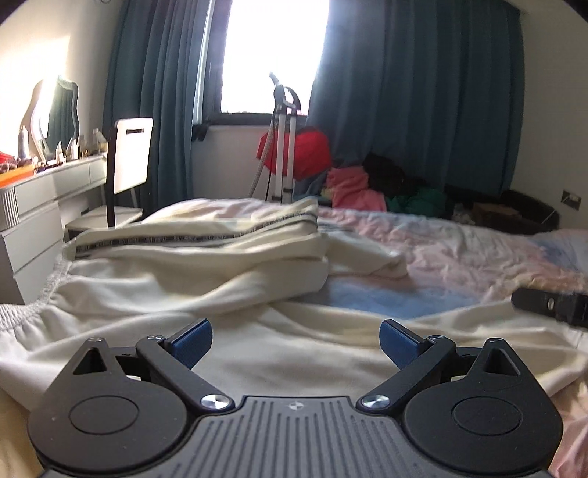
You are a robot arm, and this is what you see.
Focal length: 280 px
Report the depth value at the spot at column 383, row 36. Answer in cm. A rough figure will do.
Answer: 125 centimetres
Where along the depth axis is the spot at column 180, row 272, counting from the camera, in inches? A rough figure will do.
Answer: 15 inches
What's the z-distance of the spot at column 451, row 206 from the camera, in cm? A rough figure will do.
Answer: 128 centimetres
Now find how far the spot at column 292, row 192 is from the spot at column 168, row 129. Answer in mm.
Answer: 981 millimetres
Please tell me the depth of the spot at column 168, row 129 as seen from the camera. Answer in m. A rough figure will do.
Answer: 1.58 metres
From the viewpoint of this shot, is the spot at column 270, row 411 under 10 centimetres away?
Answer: yes
